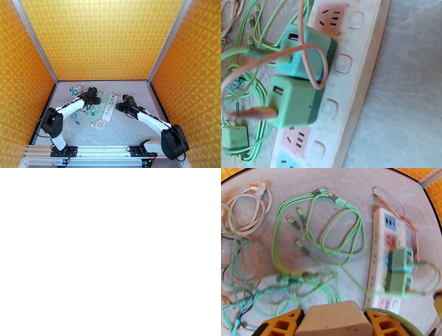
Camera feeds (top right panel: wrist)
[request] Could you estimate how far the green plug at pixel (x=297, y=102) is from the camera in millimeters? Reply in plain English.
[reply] The green plug at pixel (x=297, y=102) appears at a camera distance of 152 mm.
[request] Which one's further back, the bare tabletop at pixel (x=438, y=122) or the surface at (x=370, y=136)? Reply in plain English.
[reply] In terms of distance to the camera, between the bare tabletop at pixel (x=438, y=122) and the surface at (x=370, y=136) the larger belongs to the surface at (x=370, y=136).
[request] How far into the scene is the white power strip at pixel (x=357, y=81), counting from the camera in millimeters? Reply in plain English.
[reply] The depth of the white power strip at pixel (x=357, y=81) is 164 mm.
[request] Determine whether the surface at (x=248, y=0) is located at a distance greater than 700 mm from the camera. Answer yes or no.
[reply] no
